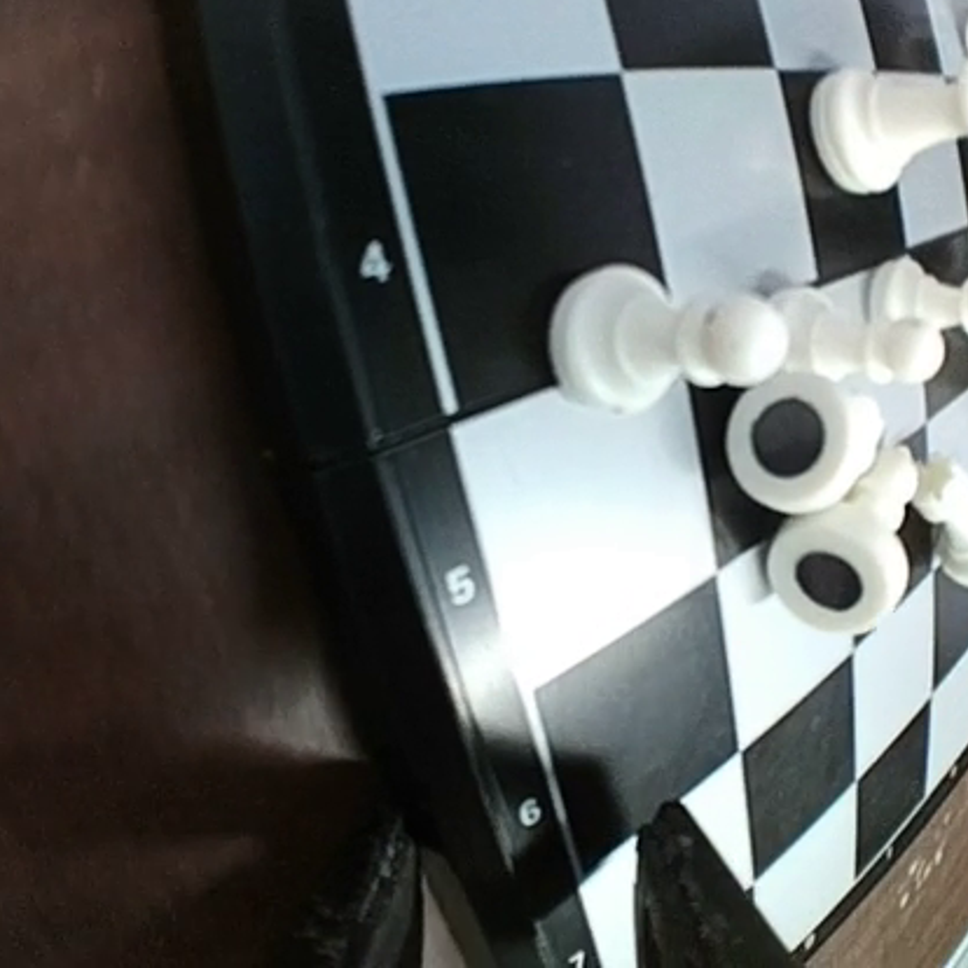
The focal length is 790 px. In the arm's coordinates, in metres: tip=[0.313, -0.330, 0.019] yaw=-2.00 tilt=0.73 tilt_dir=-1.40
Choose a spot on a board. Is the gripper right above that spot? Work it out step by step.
Board: pixel (510, 68)
Spot straight below the gripper: (532, 838)
Error right in the image ≈ -0.005 m
Error up in the image ≈ 0.095 m
Image right, in the arm's axes = (cos(yaw), sin(yaw)) = (cos(-2.00), sin(-2.00)) = (-0.416, -0.909)
Image up, in the arm's axes = (-sin(yaw), cos(yaw)) = (0.909, -0.416)
Move = error right × image right + error up × image up = -0.005 × (-0.416, -0.909) + 0.095 × (0.909, -0.416) = (0.088, -0.035) m
New position = tip + move = (0.313, -0.330) + (0.088, -0.035) = (0.401, -0.365) m
Distance to move = √(0.088² + (-0.035)²) = 0.095 m
Lined up (within 0.02 m)? 0.095 ≥ 0.02, so no
